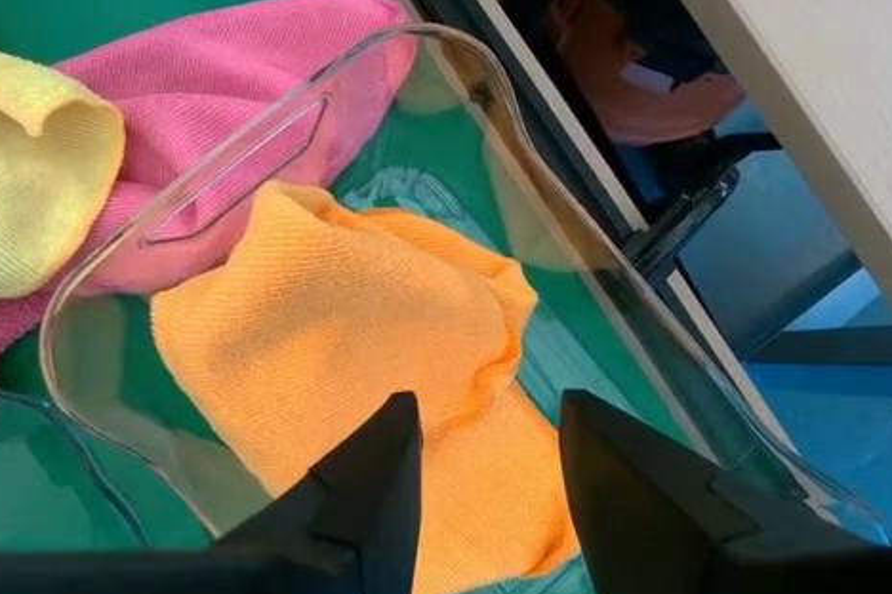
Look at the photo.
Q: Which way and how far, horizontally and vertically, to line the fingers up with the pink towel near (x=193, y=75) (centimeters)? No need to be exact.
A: left: 12, up: 6
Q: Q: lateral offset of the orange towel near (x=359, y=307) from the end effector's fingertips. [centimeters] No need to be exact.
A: left: 3
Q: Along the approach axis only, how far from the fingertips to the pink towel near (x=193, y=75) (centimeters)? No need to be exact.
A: 20
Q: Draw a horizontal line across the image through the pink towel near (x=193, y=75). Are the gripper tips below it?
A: yes
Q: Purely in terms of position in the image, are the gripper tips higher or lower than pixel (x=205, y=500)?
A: higher
